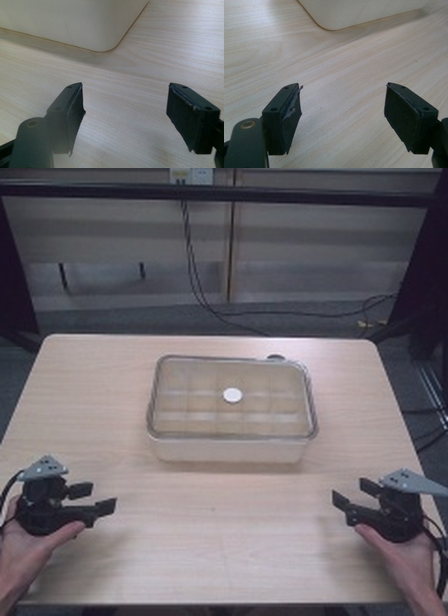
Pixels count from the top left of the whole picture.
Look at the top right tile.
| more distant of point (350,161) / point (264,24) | point (264,24) |
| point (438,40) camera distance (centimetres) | 29.8 |
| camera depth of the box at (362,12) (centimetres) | 21.4 |
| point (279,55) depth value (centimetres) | 17.0 |
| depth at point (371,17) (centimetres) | 24.3 |
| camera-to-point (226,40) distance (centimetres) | 15.9 |
